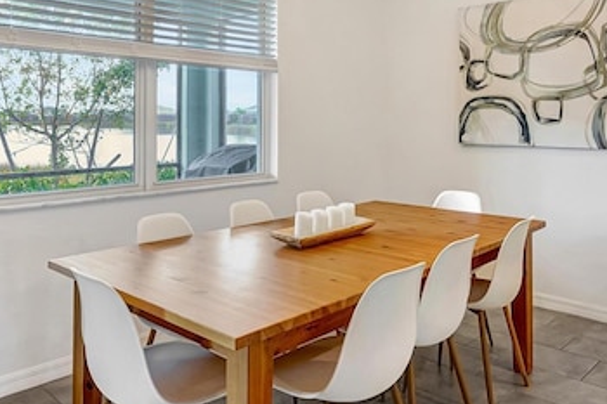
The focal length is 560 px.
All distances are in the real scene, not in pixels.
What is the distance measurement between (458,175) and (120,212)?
2.41 metres

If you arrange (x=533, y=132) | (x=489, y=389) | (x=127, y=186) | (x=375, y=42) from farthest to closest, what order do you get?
(x=375, y=42) → (x=533, y=132) → (x=127, y=186) → (x=489, y=389)

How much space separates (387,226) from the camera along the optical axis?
2629 millimetres

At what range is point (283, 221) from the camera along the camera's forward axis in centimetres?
275

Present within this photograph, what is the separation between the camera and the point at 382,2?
14.6 ft

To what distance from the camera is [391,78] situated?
445 centimetres

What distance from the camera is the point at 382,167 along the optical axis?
14.9ft

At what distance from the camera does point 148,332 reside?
2.78m

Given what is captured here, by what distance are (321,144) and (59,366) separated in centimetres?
219

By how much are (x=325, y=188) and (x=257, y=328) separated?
9.07 ft

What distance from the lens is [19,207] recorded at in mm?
2576

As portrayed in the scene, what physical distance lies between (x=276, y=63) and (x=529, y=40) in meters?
1.66

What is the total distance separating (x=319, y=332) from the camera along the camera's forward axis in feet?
5.36

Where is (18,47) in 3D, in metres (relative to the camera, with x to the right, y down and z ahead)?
(-1.29, -0.70, 2.52)

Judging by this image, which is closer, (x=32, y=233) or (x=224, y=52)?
(x=32, y=233)

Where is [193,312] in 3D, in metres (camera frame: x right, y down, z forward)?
(-0.28, 0.28, 1.46)

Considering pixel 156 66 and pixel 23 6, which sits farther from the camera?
pixel 156 66

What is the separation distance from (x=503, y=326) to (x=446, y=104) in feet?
5.42

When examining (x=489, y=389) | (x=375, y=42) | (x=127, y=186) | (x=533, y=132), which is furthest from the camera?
(x=375, y=42)

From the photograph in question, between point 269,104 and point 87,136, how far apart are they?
127 cm

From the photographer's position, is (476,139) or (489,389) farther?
(476,139)

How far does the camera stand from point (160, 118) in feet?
10.3

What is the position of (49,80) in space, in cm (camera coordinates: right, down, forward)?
(-124, -59, 270)
